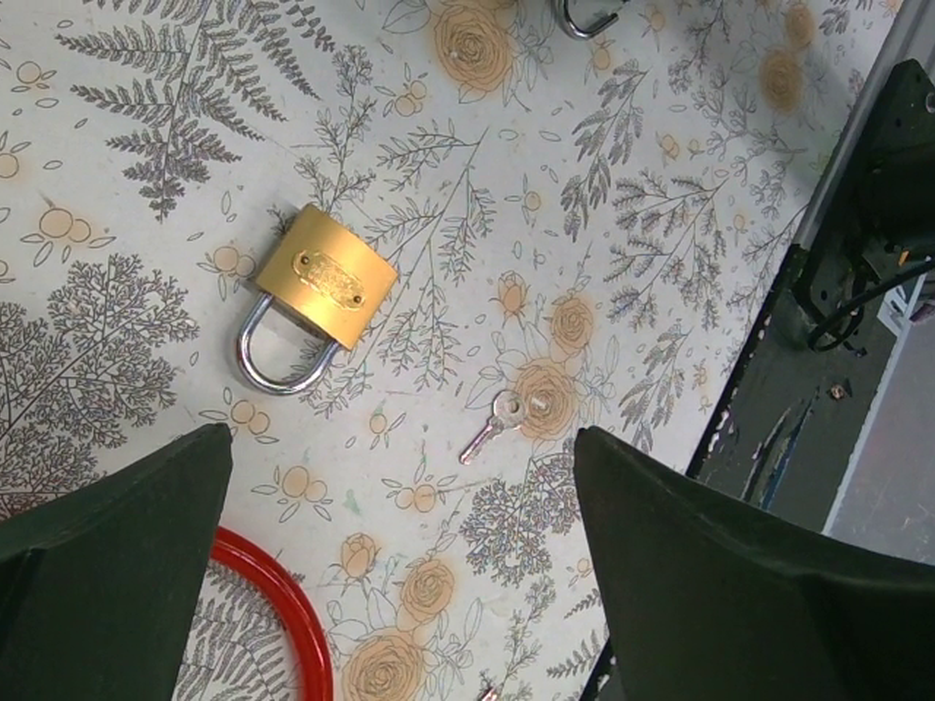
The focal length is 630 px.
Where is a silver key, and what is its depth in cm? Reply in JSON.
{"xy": [506, 419], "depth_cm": 30.4}
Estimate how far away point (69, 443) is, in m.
0.23
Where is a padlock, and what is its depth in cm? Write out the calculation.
Location: (325, 273)
Edges: (254, 386), (356, 236)
Size in the image = sqrt((356 - 254)**2 + (386 - 236)**2) = 181 px
True size ~ 7.2 cm
Distance = focal length * true size / size in the image = 630 * 7.2 / 181 = 25.1 cm
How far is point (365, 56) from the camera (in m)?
0.27
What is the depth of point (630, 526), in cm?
11.2
